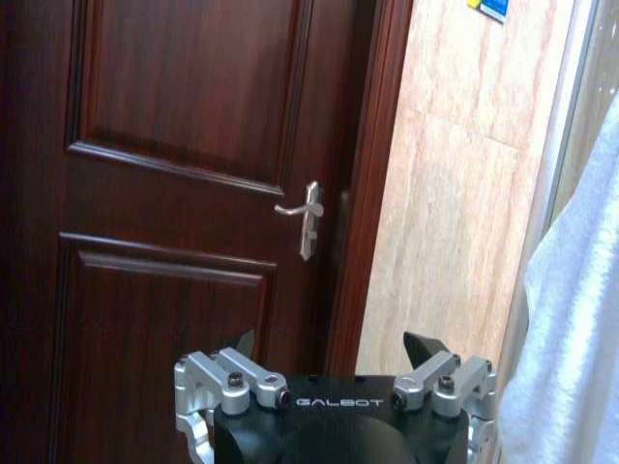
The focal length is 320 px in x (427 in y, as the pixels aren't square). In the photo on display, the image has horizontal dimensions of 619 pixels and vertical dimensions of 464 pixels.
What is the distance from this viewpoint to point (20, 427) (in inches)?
24.48

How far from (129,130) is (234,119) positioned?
0.20 meters

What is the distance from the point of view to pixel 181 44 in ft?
2.06

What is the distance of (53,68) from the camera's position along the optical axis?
0.56 metres

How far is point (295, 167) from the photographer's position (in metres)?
0.73

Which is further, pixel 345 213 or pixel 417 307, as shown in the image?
pixel 417 307

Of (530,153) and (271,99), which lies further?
(530,153)

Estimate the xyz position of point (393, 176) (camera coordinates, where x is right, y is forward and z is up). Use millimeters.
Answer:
(177, 714, 101)

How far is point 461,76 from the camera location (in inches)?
29.27

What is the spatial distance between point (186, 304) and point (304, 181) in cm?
33.8

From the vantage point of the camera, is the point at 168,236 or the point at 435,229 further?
the point at 435,229

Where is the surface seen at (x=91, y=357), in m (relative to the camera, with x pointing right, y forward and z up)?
(-0.463, 0.645, -0.189)

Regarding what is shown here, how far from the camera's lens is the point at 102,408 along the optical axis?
2.185ft

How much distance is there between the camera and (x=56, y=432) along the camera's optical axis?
64.4 cm

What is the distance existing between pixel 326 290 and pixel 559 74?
76.8cm

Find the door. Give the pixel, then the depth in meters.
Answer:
[174, 193], 0.656 meters

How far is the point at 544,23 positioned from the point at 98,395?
49.16 inches

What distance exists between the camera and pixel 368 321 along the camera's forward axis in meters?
0.73
